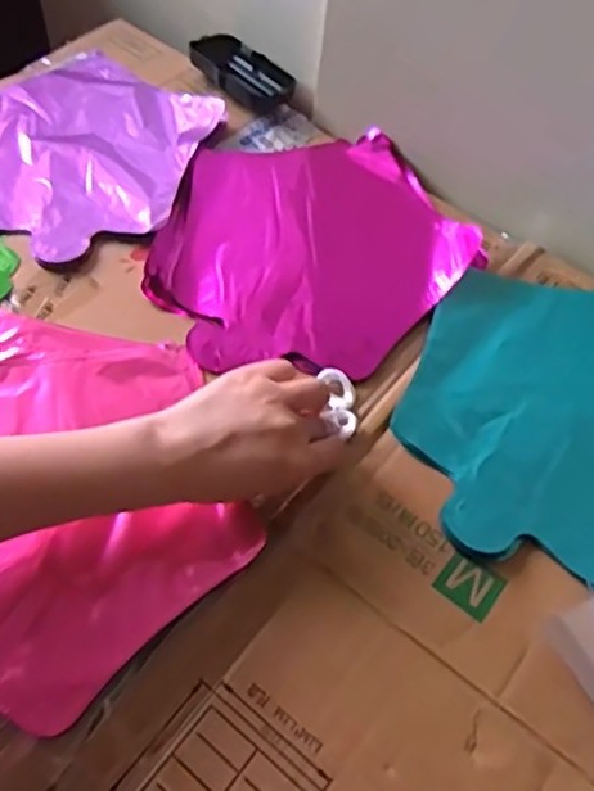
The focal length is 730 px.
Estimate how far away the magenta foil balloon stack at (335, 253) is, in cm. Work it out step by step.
Opposite edges: (145, 259), (486, 257)
True size ≈ 26.3 cm
Size in the image = √((486 - 145)² + (259 - 257)²) = 341 px
Depth = focal length × true size / size in the image = 730 × 26.3 / 341 = 56.3 cm
